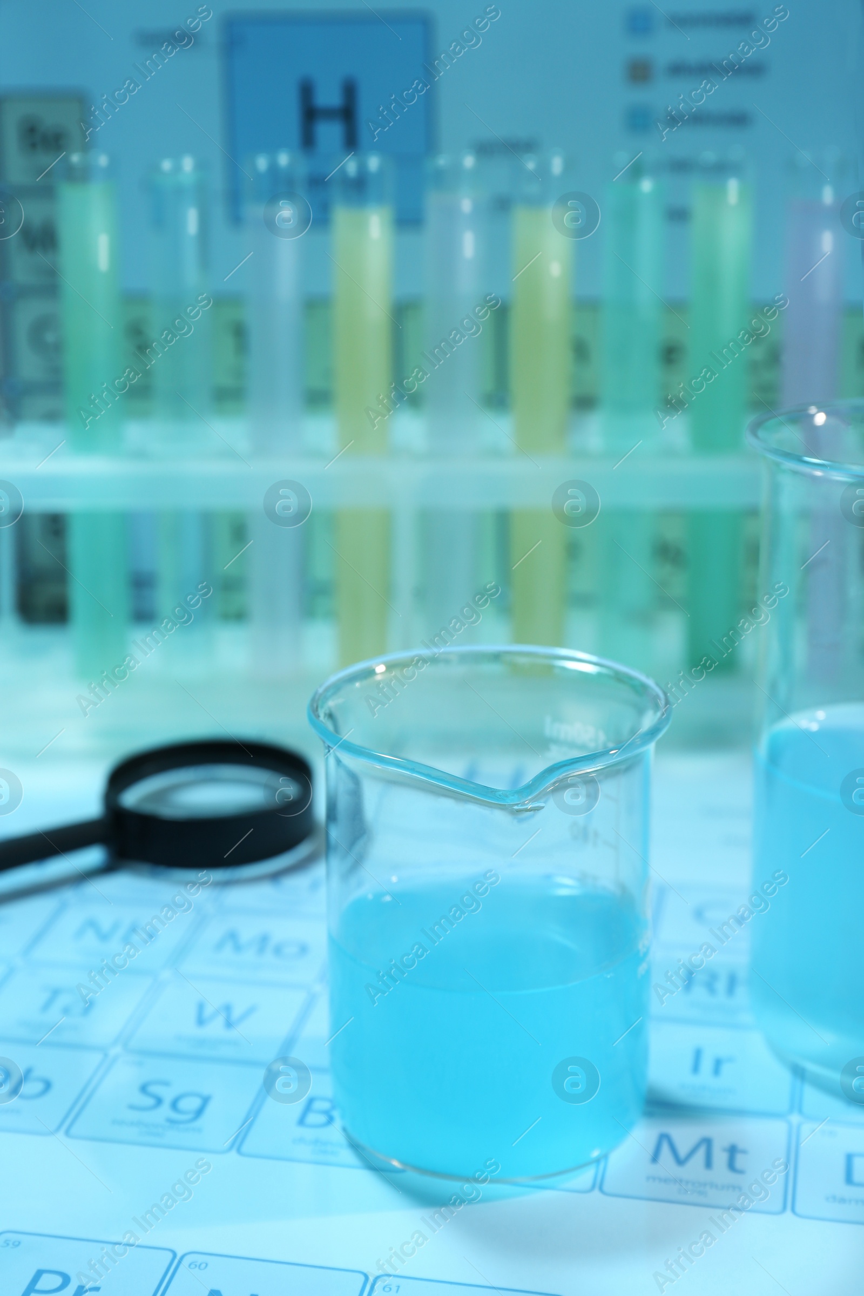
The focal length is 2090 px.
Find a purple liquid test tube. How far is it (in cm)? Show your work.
Location: (814, 285)
Opposite edges: (809, 402), (822, 159)
Size in the image = √((822 - 809)² + (402 - 159)²) = 243 px
Real size ≈ 6.7 cm
Distance from the camera = focal length × real size / size in the image = 2090 × 6.7 / 243 = 57.6 cm
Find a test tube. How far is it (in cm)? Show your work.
Location: (92, 402)
Opposite edges: (85, 153), (100, 670)
Size in the image = √((100 - 85)² + (670 - 153)²) = 517 px
Real size ≈ 14.6 cm
Distance from the camera = focal length × real size / size in the image = 2090 × 14.6 / 517 = 59.0 cm
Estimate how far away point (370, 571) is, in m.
0.598
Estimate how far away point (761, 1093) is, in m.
0.459
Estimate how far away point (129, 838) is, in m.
0.539
